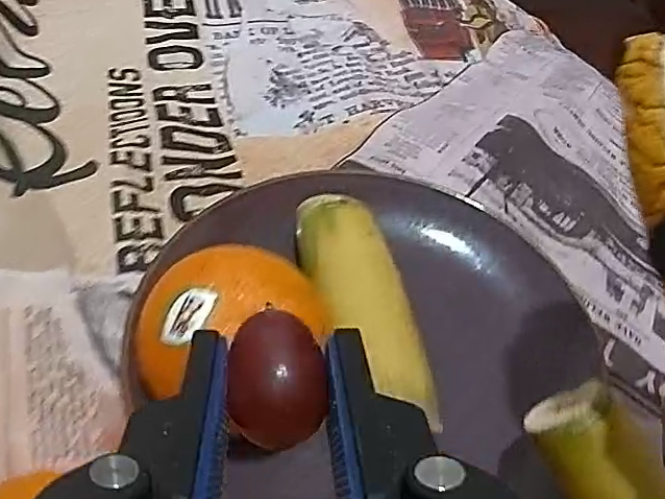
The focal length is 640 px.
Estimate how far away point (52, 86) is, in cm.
41.1
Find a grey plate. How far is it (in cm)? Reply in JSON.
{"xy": [499, 288], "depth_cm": 27.6}
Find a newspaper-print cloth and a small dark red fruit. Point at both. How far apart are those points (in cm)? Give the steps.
Newspaper-print cloth: at (30, 163), depth ≈ 33.5 cm
Small dark red fruit: at (277, 377), depth ≈ 11.1 cm
Gap in the image plane ≈ 14.5 cm
Depth gap = 33.5 − 11.1 = 22.4 cm
Straight-line distance = √(gap in the image plane² + depth gap²) = √(14.5² + 22.4²) = 26.7 cm
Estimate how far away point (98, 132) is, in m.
0.370
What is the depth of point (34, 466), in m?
0.199
